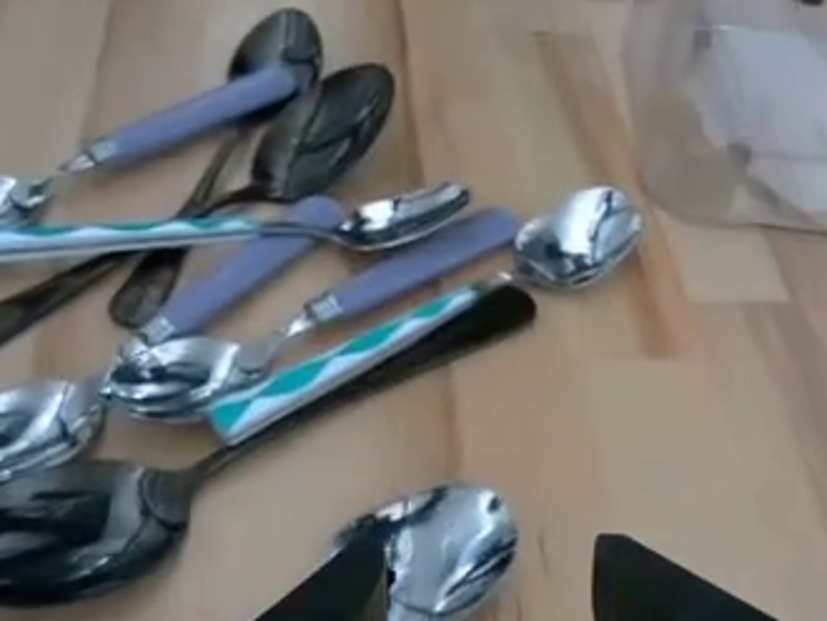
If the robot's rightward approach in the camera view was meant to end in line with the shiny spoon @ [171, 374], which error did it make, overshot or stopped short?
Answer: Overshot.
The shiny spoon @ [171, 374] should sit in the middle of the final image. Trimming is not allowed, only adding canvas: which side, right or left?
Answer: Left.
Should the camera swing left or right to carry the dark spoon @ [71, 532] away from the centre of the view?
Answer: Right.
